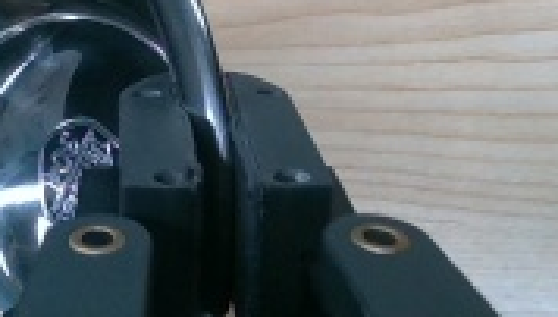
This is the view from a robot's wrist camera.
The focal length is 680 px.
Operator: From where the camera is, is the spot at pixel (362, 86) the more distant one compared to the spot at pixel (506, 249)? (Y/N)
Robot: Y
Operator: From where the camera is, is the spot at pixel (296, 64) the more distant one compared to the spot at pixel (493, 105)? (Y/N)
Robot: Y
Operator: What's the camera depth reading for the spot at pixel (315, 32) in cm? Digits only.
Robot: 21
Operator: Next, the distance between the spot at pixel (315, 32) and the spot at pixel (415, 1). (Unit: cm) Digits only.
Robot: 3
Operator: Give me the depth of the spot at pixel (368, 61). (Unit: cm) Digits only.
Robot: 20
